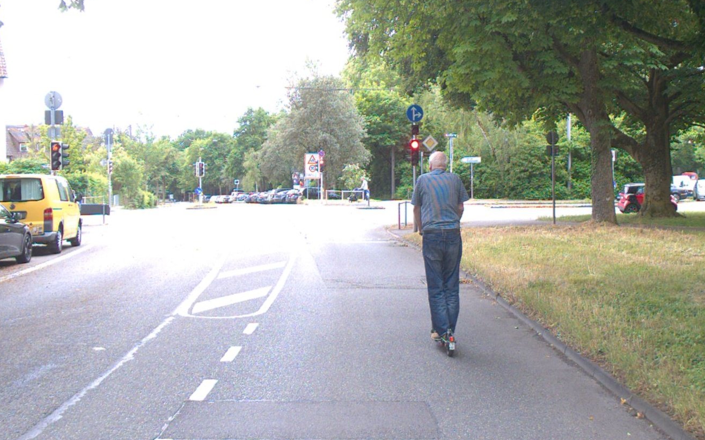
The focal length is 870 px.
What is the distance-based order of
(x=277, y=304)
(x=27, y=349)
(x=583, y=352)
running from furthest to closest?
(x=277, y=304)
(x=27, y=349)
(x=583, y=352)

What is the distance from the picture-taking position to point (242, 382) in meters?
7.14

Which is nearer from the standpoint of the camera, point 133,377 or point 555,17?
point 133,377

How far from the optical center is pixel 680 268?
487 inches

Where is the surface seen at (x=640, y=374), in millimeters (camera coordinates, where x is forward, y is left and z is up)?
(6634, -2229, -1146)

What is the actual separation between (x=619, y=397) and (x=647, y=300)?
10.7 ft

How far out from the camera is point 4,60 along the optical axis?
62.7 meters

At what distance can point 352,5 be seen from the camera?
24.4 m

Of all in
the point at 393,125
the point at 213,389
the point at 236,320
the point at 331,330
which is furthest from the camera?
the point at 393,125

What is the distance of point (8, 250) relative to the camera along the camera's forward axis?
18487 mm

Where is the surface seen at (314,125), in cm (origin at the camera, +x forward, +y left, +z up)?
(7427, 321, 775)

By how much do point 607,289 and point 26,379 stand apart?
694cm

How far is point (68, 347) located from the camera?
28.4ft

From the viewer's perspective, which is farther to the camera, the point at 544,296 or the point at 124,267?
the point at 124,267

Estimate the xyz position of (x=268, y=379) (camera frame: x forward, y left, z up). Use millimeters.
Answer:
(7237, 691, -1254)

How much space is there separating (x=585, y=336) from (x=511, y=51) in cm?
1598

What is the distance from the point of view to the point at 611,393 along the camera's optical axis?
22.2ft

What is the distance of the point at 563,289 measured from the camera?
1118cm

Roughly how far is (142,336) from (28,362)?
1549mm

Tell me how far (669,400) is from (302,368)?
3.11m

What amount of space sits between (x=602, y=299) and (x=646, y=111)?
21825 millimetres

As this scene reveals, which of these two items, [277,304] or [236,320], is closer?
[236,320]

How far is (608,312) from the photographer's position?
9.09 m
